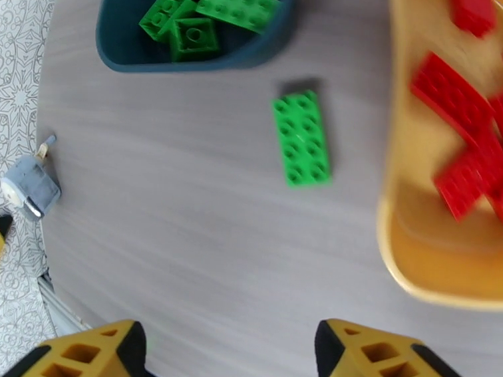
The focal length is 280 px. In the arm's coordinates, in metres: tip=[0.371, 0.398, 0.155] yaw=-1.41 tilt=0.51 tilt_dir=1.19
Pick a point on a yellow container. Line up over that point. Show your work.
Yellow container: pixel (446, 261)
Where the gripper would land: (315, 223)
Offset right in the picture ≈ 0.110 m
Offset up in the picture ≈ -0.012 m
Picture right, in the arm's axes = (cos(yaw), sin(yaw)) = (cos(-1.41), sin(-1.41)) = (0.160, -0.987)
Picture up, in the arm's axes = (-sin(yaw), cos(yaw)) = (0.987, 0.160)
Move = offset right × picture right + offset up × picture up = 0.110 × (0.160, -0.987) + (-0.012) × (0.987, 0.160) = (0.006, -0.110) m
Goal = tip + move = (0.371, 0.398) + (0.006, -0.110) = (0.377, 0.288) m
Distance to move = √(0.006² + (-0.110)²) = 0.110 m
Lined up before moving (within 0.02 m)? 0.110 ≥ 0.02, so no
